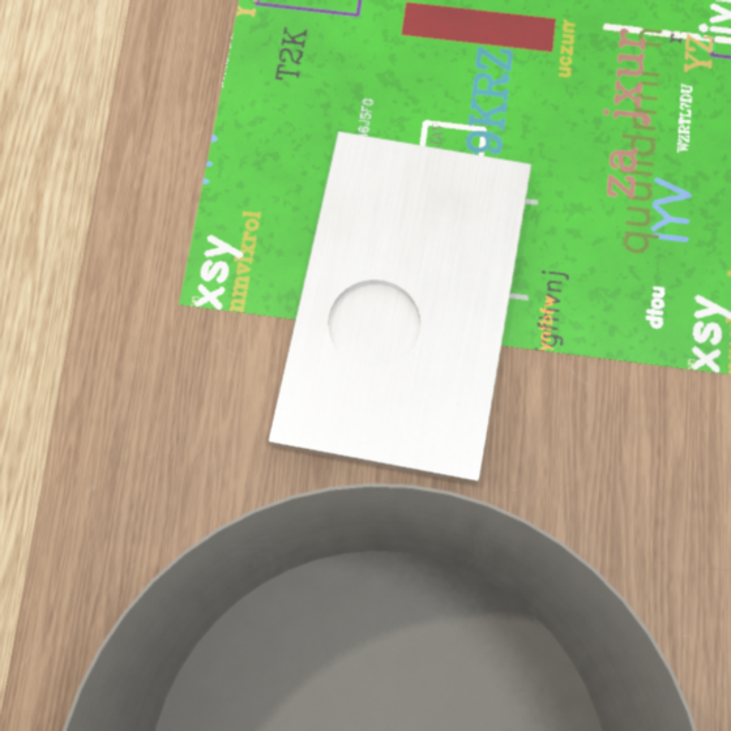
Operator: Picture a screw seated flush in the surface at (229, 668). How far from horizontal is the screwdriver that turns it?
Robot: 90°
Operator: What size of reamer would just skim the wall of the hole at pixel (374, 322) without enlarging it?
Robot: 5.4 centimetres
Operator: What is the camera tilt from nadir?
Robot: 17°
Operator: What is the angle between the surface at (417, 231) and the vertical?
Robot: 90°
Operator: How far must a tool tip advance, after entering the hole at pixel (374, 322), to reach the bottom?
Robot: 0.8 centimetres
